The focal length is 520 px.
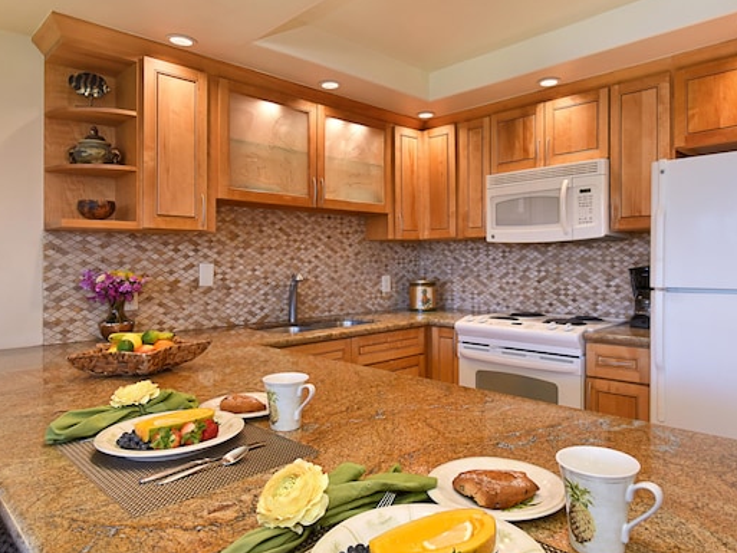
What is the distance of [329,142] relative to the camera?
310 cm

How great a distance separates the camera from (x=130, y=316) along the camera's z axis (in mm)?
2601

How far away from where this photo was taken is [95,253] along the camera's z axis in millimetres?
2509

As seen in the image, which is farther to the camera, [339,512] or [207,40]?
[207,40]

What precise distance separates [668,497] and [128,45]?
8.22 feet

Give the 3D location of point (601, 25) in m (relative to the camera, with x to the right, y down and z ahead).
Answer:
(1.10, -1.19, 2.38)

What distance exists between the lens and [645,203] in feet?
8.45

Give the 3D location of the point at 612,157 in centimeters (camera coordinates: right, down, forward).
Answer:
(131, -64, 270)

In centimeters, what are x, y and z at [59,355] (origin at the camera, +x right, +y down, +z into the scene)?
(-123, 32, 213)

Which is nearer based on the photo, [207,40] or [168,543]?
[168,543]

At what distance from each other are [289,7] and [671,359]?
2.11m

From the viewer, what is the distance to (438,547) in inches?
21.7

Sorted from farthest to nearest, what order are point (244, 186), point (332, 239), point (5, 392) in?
point (332, 239), point (244, 186), point (5, 392)

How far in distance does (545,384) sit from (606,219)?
946mm

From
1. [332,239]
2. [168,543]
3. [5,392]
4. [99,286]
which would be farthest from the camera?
[332,239]

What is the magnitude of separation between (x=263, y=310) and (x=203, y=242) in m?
0.55

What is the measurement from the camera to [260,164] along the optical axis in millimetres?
2792

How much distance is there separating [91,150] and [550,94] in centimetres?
238

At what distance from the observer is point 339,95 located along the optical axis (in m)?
3.06

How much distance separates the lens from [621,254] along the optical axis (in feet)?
9.77

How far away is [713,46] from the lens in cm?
225

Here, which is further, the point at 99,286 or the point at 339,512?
the point at 99,286

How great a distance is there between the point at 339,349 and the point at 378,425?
5.53ft
